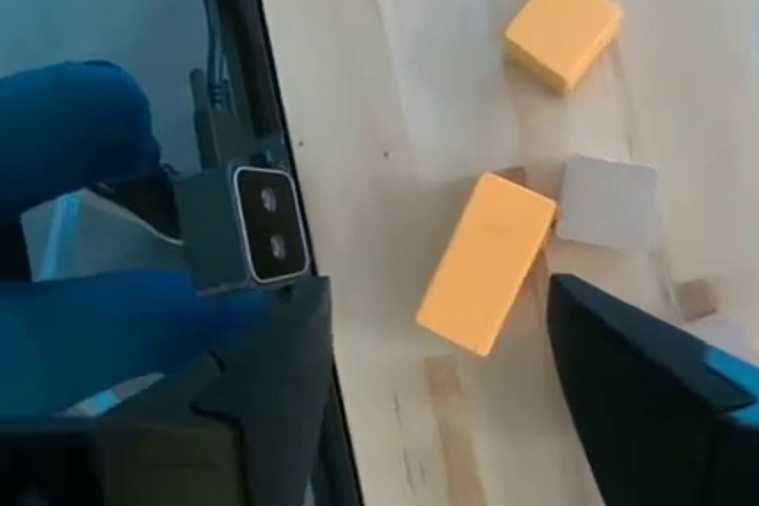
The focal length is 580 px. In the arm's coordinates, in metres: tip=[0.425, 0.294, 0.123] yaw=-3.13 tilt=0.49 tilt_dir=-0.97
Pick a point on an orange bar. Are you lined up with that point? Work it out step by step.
Orange bar: pixel (484, 263)
Spot straight below the gripper: (501, 265)
Error right in the image ≈ -0.006 m
Error up in the image ≈ 0.001 m
Image right, in the arm's axes = (cos(yaw), sin(yaw)) = (cos(-3.13), sin(-3.13)) = (-1.000, -0.012)
Image up, in the arm's axes = (-sin(yaw), cos(yaw)) = (0.012, -1.000)
Move = error right · image right + error up · image up = -0.006 · (-1.000, -0.012) + 0.001 · (0.012, -1.000) = (0.006, -0.001) m
New position = tip + move = (0.425, 0.294) + (0.006, -0.001) = (0.431, 0.293) m
Distance to move = √(0.006² + (-0.001)²) = 0.006 m
Lined up (within 0.02 m)? 0.006 < 0.02, so yes
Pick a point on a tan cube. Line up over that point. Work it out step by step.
Tan cube: pixel (607, 203)
Spot straight below the gripper: (501, 265)
Error right in the image ≈ 0.035 m
Error up in the image ≈ 0.022 m
Image right, in the arm's axes = (cos(yaw), sin(yaw)) = (cos(-3.13), sin(-3.13)) = (-1.000, -0.012)
Image up, in the arm's axes = (-sin(yaw), cos(yaw)) = (0.012, -1.000)
Move = error right · image right + error up · image up = 0.035 · (-1.000, -0.012) + 0.022 · (0.012, -1.000) = (-0.035, -0.022) m
New position = tip + move = (0.425, 0.294) + (-0.035, -0.022) = (0.390, 0.272) m
Distance to move = √((-0.035)² + (-0.022)²) = 0.041 m
Already lined up (within 0.02 m)? 0.041 ≥ 0.02, so no
